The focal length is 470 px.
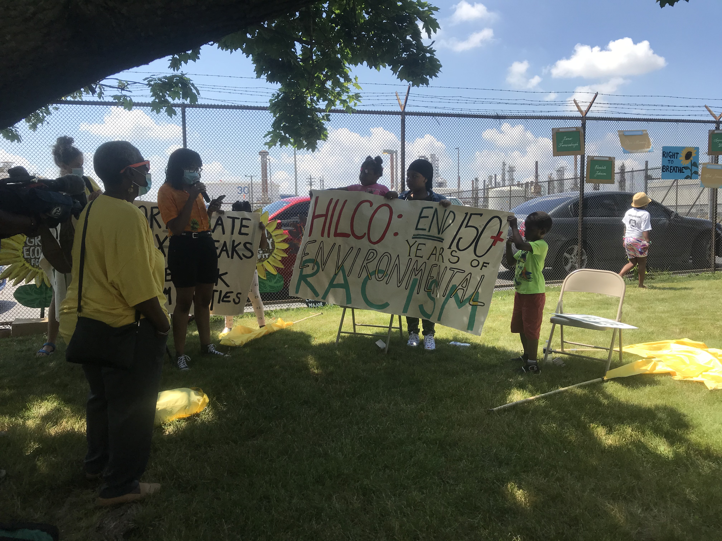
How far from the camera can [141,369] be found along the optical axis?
2168 millimetres

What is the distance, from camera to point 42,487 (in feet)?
7.84

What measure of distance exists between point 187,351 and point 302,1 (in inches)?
135

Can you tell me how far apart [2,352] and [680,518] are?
579cm

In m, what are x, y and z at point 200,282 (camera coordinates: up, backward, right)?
(-0.11, -4.09, -1.40)

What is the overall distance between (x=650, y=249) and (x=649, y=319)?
422cm

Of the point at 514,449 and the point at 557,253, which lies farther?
the point at 557,253

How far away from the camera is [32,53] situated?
2033mm

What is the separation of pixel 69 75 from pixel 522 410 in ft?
10.7

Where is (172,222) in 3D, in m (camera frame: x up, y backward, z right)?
(0.37, -3.66, -1.47)

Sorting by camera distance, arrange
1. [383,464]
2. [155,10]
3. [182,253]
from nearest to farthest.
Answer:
[155,10] < [383,464] < [182,253]

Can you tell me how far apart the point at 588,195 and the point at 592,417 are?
709 cm

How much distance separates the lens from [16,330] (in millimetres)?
5586

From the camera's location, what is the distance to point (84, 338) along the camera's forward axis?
2008 millimetres

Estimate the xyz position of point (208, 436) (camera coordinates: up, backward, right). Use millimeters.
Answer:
(-1021, -2877, -934)

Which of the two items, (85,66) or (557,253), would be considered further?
(557,253)

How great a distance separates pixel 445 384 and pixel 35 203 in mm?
2909

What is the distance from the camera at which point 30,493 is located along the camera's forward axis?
7.72ft

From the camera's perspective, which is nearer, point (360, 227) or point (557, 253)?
point (360, 227)

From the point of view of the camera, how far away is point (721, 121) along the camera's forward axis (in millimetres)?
9383

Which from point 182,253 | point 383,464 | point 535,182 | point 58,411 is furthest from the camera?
point 535,182

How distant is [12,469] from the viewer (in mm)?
2535

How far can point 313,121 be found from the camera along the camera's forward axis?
19.1 feet
